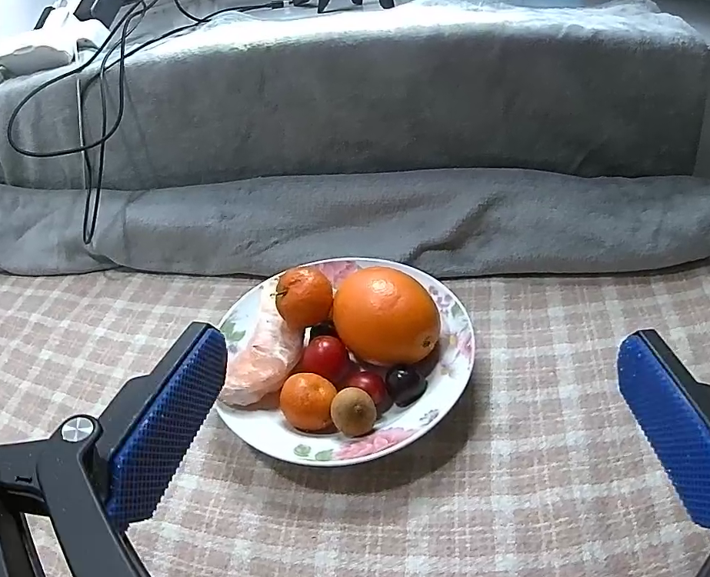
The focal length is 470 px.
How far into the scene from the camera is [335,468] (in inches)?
11.04

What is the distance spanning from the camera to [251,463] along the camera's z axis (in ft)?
0.945

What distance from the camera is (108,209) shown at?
0.433 m

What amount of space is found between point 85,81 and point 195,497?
1.262 feet

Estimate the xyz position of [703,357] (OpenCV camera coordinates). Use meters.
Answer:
(0.252, 0.065, 0.281)

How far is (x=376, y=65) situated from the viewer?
0.340 meters

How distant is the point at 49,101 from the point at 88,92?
0.063 m

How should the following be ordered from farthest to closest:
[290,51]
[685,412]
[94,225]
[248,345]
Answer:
[94,225] > [290,51] > [248,345] > [685,412]

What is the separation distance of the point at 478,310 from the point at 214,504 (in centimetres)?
24.1

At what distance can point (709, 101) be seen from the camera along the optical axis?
11.96 inches

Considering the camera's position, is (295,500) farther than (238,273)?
No

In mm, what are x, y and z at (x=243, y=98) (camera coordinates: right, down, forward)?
(-99, -158, 374)

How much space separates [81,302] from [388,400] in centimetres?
32.5

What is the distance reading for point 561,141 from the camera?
0.356 meters

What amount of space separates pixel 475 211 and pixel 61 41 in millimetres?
478

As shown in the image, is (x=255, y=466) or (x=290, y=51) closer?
(x=255, y=466)

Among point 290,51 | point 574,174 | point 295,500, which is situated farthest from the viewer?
point 574,174

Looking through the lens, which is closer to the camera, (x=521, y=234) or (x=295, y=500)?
(x=295, y=500)

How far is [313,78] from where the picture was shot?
356 mm

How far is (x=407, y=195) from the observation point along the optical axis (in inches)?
15.13

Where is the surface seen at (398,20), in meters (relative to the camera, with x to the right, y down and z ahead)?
(0.031, -0.212, 0.333)

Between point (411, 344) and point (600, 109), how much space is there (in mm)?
244

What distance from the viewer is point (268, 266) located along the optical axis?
16.25 inches
